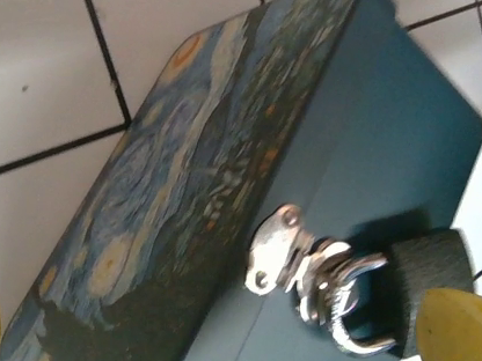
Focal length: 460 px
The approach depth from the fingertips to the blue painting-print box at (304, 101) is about 4 cm.
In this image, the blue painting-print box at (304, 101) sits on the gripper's right.
